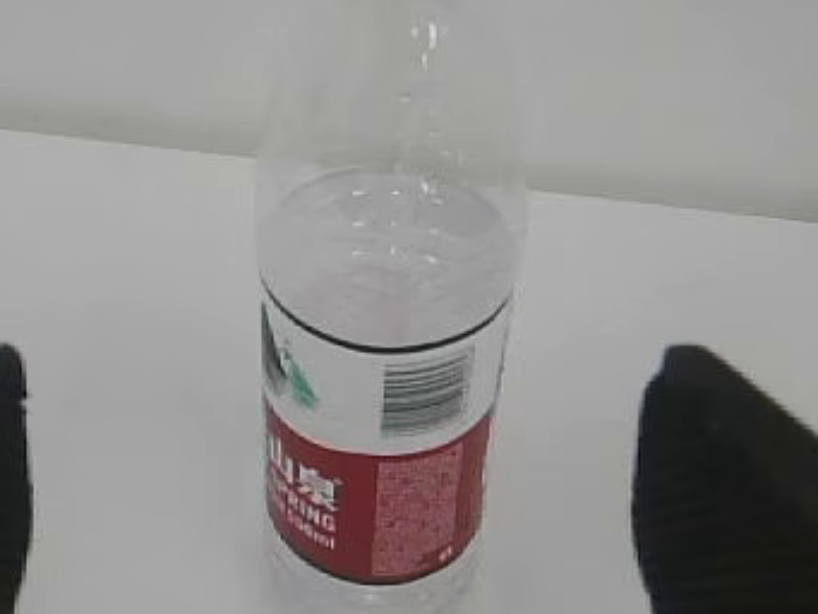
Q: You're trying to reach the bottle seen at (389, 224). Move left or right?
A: Should be right.
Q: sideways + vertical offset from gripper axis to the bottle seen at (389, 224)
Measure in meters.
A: The gripper should go 0.015 meters to the right and 0.046 meters down.
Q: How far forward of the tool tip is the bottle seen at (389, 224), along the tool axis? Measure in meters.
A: The bottle seen at (389, 224) is 0.121 meters ahead.
